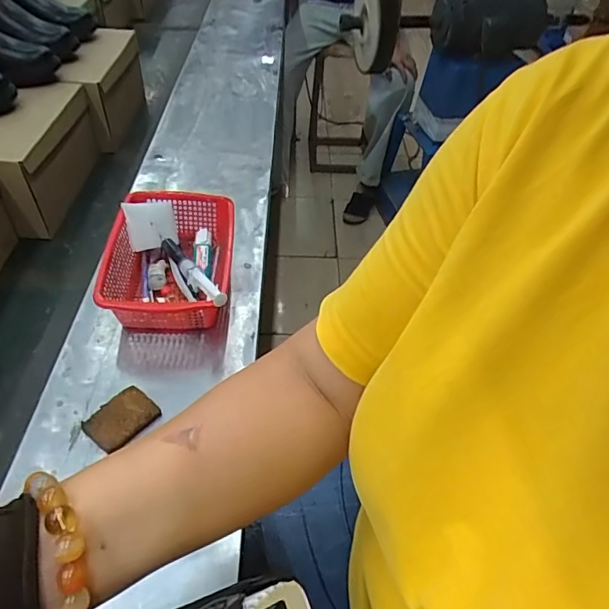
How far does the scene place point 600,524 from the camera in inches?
6.51

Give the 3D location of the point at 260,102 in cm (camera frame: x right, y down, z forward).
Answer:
(-10.0, -45.5, 109.1)

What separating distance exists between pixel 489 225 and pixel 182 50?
4.669 feet

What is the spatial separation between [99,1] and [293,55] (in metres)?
0.728

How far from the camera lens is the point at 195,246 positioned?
681 mm

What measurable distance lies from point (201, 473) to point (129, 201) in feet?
1.627

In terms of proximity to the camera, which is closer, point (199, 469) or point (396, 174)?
point (199, 469)

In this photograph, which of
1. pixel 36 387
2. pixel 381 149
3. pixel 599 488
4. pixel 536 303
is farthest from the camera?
pixel 381 149

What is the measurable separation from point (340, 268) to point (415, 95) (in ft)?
2.289

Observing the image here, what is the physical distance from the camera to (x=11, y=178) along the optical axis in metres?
0.663

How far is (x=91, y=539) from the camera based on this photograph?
212mm

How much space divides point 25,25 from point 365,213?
1.473 metres

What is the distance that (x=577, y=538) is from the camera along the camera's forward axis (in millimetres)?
169

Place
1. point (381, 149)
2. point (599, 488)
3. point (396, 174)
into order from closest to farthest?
point (599, 488) → point (381, 149) → point (396, 174)

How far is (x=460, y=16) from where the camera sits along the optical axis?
4.684 ft

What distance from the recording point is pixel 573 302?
189 mm

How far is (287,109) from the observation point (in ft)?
6.576

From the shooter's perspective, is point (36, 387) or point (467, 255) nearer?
point (467, 255)

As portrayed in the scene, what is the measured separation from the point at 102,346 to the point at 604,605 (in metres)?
0.540

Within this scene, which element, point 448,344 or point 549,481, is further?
point 448,344

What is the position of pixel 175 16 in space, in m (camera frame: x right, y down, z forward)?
(-0.396, -0.884, 1.484)

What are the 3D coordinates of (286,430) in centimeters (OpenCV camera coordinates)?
(-1.1, 7.4, 28.4)

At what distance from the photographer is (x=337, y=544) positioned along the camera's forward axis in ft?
1.535
